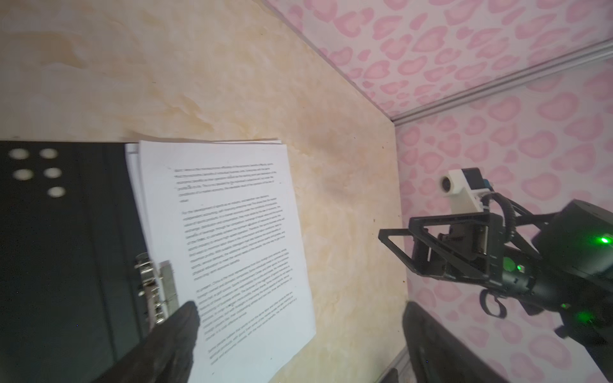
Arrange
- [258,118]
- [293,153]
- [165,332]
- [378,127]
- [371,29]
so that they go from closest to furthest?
1. [165,332]
2. [258,118]
3. [293,153]
4. [371,29]
5. [378,127]

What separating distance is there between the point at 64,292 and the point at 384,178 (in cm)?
70.2

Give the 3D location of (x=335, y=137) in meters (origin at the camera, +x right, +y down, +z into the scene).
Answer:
(0.086, -0.116, 0.497)

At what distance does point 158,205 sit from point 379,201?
0.565 meters

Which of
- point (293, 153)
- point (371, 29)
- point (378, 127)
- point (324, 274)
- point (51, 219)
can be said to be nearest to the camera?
point (51, 219)

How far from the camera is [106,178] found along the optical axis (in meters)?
0.197

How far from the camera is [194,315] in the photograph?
3.61 inches

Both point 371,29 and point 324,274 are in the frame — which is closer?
point 324,274

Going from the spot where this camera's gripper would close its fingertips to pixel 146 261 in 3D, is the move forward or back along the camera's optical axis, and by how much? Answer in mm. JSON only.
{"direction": "forward", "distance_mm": 115}

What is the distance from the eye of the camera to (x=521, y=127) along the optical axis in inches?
24.50

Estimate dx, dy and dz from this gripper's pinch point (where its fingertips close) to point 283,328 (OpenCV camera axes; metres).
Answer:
(-0.022, 0.141, 0.226)

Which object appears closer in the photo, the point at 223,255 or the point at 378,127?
the point at 223,255

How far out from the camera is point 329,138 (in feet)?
1.574

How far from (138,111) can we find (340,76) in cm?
46.9

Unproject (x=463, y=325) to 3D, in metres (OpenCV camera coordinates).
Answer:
(0.520, 0.393, 0.671)

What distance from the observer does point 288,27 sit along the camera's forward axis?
41.9 cm

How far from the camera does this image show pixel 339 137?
512 millimetres

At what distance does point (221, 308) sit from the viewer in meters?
0.256

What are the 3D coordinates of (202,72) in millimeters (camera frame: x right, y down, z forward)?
(-124, -144, 279)

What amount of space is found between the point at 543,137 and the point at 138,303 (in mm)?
946

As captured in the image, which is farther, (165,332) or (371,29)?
(371,29)

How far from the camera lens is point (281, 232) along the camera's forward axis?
336 millimetres

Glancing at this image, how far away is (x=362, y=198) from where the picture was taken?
0.562 meters

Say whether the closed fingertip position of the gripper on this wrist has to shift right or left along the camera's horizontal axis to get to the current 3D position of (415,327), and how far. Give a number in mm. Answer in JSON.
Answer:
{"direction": "right", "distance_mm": 47}

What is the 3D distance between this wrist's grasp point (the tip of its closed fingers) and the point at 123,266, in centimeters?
19.2

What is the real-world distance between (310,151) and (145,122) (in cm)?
27.1

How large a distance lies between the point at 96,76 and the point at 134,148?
0.227 ft
